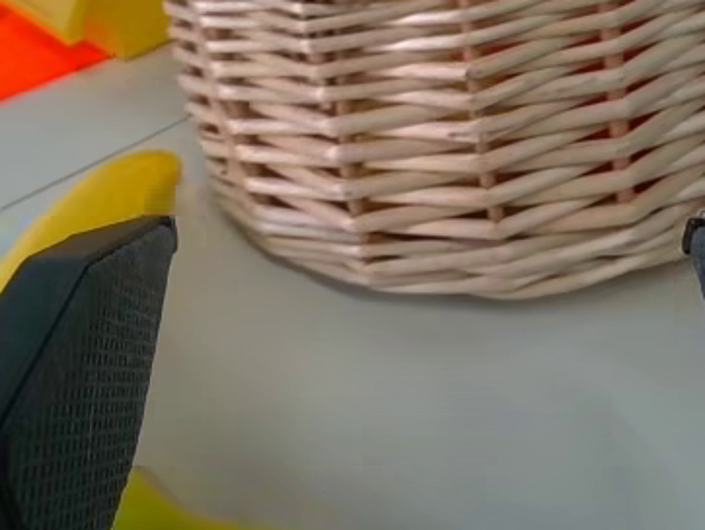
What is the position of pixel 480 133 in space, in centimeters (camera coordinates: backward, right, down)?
(-17.2, 2.9, -3.0)

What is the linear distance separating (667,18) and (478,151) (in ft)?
0.167

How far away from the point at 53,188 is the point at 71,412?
237 mm

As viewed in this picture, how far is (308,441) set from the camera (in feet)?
0.613

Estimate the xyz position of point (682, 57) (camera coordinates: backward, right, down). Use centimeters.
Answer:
(-17.2, 7.6, -4.8)

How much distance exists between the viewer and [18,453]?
0.064 metres

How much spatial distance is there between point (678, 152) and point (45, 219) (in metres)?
0.172

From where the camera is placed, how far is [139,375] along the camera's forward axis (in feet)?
0.296

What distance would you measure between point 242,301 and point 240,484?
0.062 meters

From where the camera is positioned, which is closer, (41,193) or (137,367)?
(137,367)

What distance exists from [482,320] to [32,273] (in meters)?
0.149

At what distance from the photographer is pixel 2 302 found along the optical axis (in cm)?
7.3

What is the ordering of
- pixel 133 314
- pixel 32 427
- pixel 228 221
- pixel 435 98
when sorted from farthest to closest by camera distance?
pixel 228 221, pixel 435 98, pixel 133 314, pixel 32 427

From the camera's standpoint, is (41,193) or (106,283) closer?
(106,283)

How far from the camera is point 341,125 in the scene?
180 mm

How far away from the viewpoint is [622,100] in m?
0.173

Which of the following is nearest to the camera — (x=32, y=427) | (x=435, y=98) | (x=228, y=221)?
(x=32, y=427)

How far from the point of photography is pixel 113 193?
0.232 meters

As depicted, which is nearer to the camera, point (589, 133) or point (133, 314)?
point (133, 314)

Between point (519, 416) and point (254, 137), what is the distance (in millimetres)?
99

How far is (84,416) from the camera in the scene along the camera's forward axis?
0.249 ft

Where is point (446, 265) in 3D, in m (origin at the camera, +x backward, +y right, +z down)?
(-0.198, 0.024, 0.000)

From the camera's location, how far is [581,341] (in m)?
0.200
